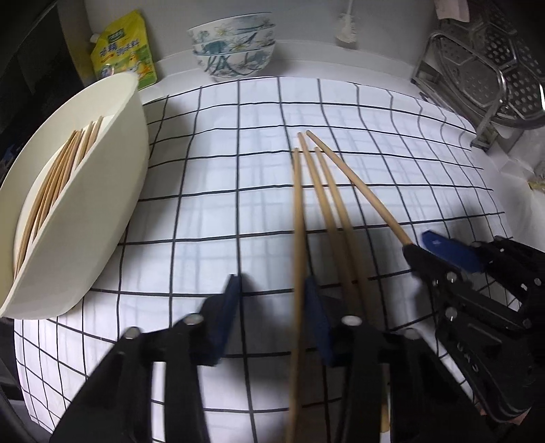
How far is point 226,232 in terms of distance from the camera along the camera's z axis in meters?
0.141

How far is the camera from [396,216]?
0.490 ft

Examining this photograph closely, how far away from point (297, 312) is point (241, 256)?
50mm

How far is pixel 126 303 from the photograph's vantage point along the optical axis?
116mm

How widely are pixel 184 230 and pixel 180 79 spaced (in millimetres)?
304

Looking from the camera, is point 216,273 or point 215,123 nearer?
point 216,273

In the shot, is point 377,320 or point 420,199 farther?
point 420,199

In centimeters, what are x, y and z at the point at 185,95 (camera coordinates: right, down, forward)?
(-10.5, -16.2, 20.1)

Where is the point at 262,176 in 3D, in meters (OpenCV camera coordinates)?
(-0.008, -0.042, 0.163)

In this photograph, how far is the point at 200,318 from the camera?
0.077 meters

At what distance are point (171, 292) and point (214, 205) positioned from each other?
2.77 inches

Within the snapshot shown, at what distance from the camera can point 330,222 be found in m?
0.144

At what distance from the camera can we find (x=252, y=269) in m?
0.131

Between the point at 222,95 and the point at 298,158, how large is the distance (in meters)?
0.124

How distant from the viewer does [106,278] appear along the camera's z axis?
0.401 ft

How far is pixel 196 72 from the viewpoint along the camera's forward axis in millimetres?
275

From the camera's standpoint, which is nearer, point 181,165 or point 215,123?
point 181,165
